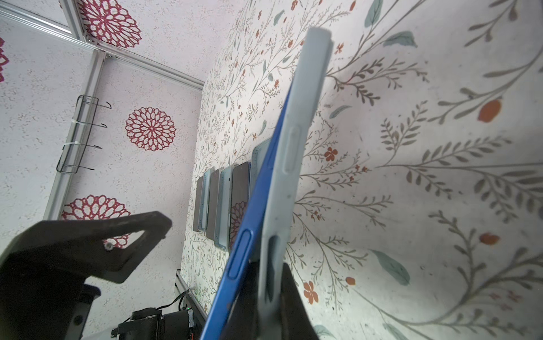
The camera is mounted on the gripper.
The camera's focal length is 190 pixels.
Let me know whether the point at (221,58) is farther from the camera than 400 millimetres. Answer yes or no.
Yes
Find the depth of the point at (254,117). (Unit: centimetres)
Approximately 33.9 centimetres
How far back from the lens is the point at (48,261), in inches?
Approximately 4.6 inches
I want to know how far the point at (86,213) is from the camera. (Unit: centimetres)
Approximately 61.1 centimetres
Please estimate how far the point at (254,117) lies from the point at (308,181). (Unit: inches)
Approximately 7.1 inches
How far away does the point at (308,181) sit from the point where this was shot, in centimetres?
Approximately 20.2 centimetres
